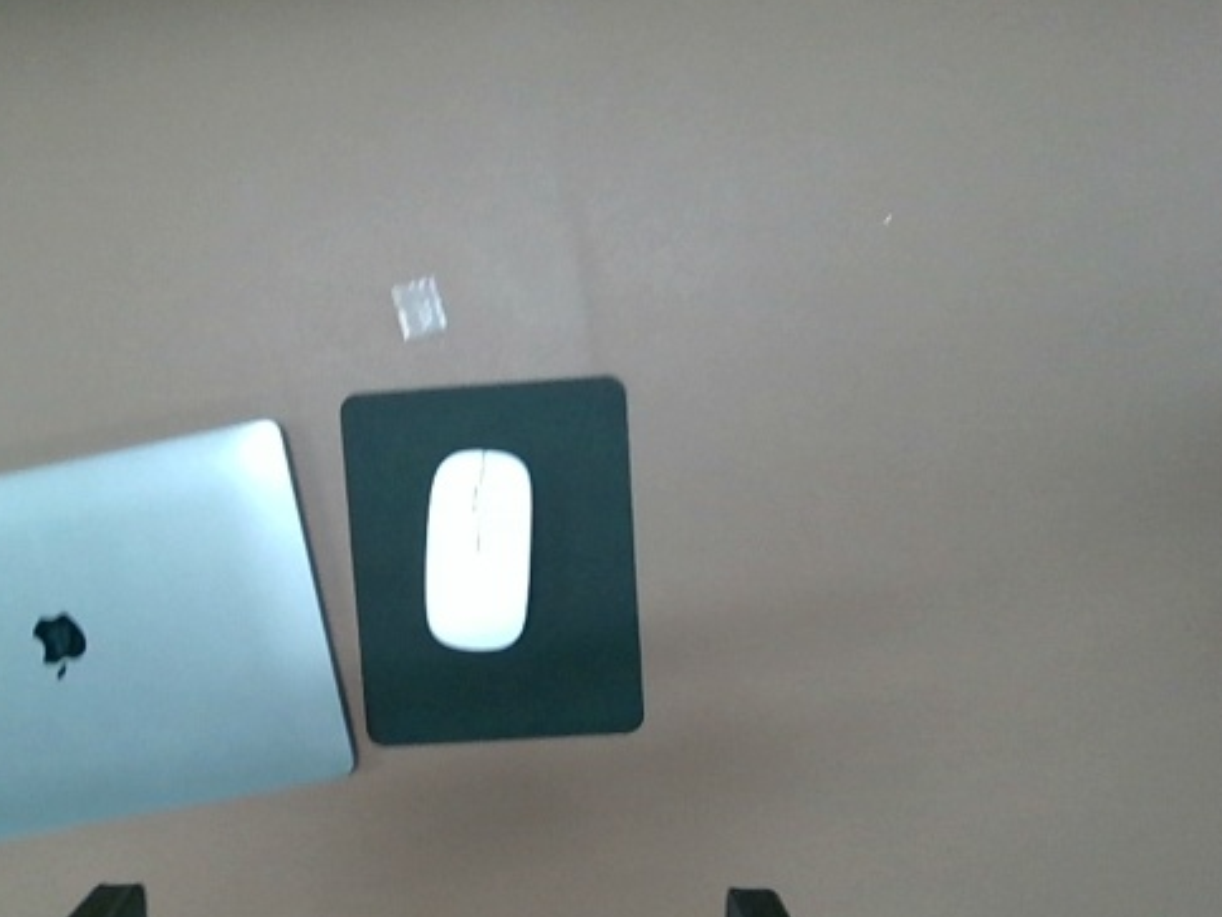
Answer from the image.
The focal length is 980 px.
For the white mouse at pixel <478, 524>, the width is 5.6cm.
